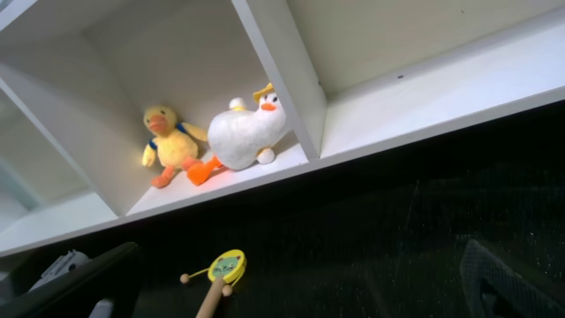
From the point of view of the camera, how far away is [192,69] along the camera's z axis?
464mm

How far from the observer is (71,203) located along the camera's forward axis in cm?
61.9

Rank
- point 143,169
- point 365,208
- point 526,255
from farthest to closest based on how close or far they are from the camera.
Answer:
point 143,169
point 365,208
point 526,255

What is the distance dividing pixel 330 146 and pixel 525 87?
18.5 centimetres

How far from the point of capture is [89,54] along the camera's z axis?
0.456 m

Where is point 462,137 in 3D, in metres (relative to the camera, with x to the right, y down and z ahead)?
(0.239, -0.032, 0.378)

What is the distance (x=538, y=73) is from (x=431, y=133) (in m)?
0.111

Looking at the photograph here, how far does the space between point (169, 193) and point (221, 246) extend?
0.358 feet

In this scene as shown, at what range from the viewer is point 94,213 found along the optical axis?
0.500 meters

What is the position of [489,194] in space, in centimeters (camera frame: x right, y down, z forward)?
(20.9, 3.3, 28.8)

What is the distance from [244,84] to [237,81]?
1.3 centimetres

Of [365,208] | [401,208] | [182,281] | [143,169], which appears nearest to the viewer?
[401,208]

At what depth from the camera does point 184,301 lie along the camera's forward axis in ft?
1.150

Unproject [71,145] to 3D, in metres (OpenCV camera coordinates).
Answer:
(-0.289, -0.023, 0.395)

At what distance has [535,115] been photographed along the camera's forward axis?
34.9 cm

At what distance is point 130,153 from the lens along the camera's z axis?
47.5 centimetres

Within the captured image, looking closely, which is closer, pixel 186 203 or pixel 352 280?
pixel 352 280

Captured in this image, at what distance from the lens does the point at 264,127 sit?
34.2 centimetres

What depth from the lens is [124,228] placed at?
616 millimetres

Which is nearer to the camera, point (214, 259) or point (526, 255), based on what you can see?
point (526, 255)

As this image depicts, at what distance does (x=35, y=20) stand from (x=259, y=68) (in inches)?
10.90

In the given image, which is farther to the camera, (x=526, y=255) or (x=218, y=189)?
(x=218, y=189)

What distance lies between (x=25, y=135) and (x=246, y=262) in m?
0.646
